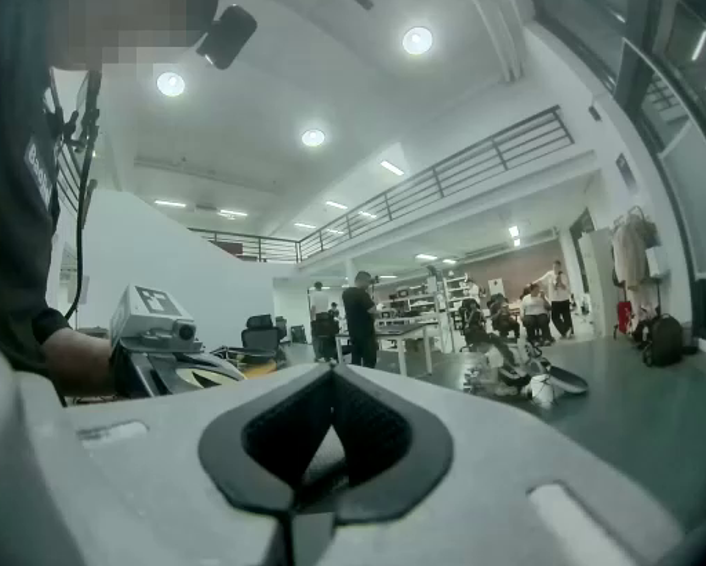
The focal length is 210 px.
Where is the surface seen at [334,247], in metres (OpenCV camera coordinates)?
(-0.480, -0.910, 5.326)

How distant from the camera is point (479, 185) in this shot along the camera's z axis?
2.957 m

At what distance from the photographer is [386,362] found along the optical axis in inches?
146.42

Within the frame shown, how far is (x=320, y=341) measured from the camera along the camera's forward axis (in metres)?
3.412

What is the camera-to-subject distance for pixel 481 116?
9.753 ft

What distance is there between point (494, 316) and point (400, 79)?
5305 millimetres

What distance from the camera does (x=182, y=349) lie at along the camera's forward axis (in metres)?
0.193

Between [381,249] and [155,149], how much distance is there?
21.039ft

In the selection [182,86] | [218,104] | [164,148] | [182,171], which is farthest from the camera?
[182,171]

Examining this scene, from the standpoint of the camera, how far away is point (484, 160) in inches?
119.79

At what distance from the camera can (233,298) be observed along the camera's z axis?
12.254ft

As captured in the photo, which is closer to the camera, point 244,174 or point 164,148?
point 164,148

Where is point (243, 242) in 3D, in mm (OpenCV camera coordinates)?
(-3235, -1157, 5563)

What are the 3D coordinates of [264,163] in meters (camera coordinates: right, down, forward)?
(-2.509, -3.363, 4.991)

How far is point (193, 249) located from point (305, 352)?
12.206 ft

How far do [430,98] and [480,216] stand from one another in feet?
9.579

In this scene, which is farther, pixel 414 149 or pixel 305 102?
pixel 414 149

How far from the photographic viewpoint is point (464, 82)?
2.934 metres

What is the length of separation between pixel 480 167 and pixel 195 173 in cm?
721.3

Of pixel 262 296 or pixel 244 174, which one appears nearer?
pixel 262 296

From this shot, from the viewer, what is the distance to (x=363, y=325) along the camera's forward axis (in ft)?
8.284

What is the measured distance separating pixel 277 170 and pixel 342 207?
328.1 centimetres

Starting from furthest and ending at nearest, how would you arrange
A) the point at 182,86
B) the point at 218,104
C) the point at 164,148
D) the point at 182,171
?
the point at 182,171
the point at 164,148
the point at 218,104
the point at 182,86
